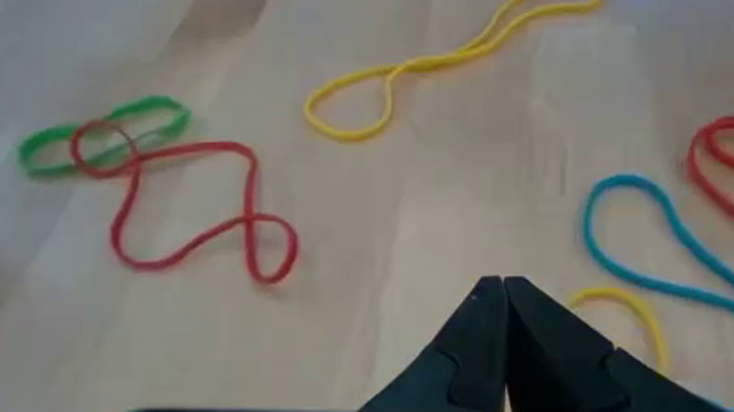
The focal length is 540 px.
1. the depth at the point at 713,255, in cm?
From where the picture was taken, the point at 713,255 is about 15.2 centimetres away.
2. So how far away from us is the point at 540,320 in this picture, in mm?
Relative to the camera, the point at 540,320 sits at a depth of 80 millimetres.
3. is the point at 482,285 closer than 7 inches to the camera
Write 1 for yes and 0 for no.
1
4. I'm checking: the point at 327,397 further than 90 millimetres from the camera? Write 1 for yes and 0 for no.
1
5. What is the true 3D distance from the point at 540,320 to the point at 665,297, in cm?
The real-world distance between the point at 540,320 and the point at 665,297 is approximately 9.1 centimetres.
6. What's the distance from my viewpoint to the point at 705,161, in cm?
Looking through the camera, the point at 705,161 is about 17.3 centimetres away.
